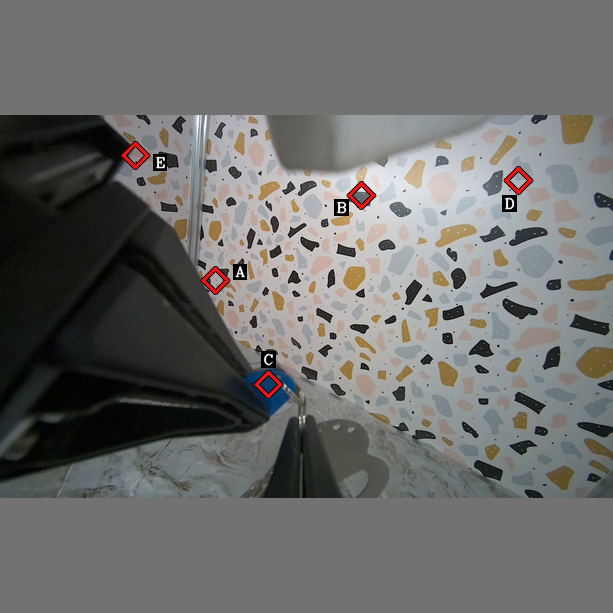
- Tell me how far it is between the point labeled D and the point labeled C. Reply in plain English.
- It's about 61.6 cm.
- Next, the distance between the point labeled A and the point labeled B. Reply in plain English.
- It's about 55.8 cm.
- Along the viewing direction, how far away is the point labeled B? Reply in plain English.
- 54.7 cm, roughly.
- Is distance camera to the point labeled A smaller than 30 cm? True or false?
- false
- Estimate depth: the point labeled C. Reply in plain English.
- Somewhere near 8.6 cm.
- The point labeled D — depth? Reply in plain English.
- The depth is 42.6 cm.
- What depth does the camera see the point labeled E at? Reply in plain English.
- 57.0 cm or so.
